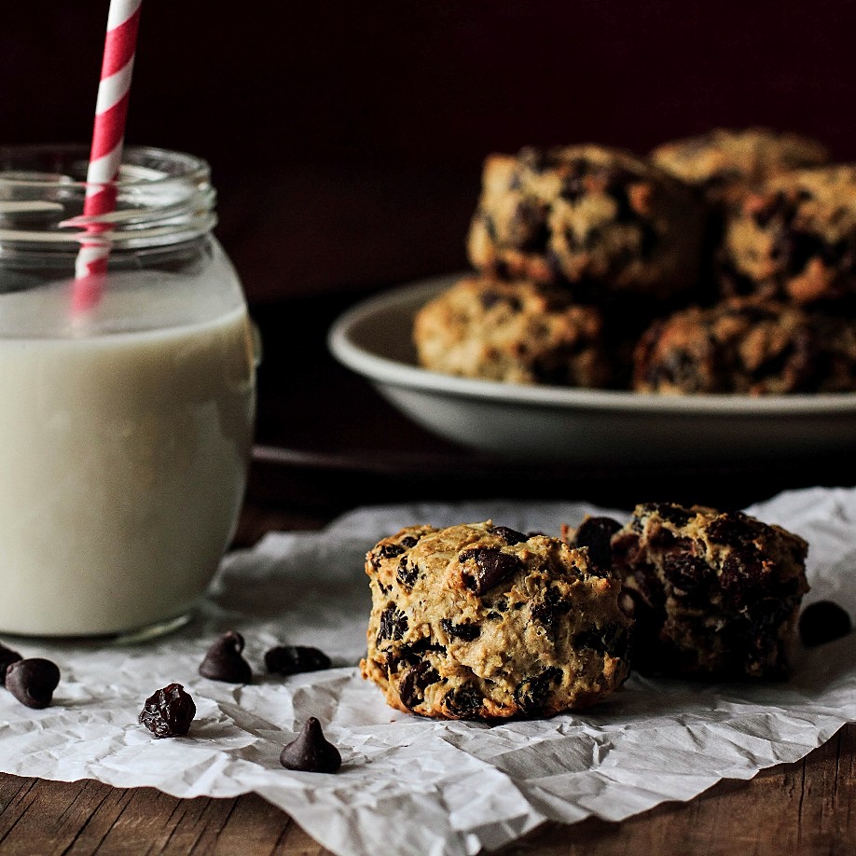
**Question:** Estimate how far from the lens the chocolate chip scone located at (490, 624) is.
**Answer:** 39.7 cm

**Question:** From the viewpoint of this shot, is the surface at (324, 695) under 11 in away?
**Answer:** no

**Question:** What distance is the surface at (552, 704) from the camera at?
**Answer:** 39.9 cm

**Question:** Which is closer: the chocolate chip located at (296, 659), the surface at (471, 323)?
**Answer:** the chocolate chip located at (296, 659)

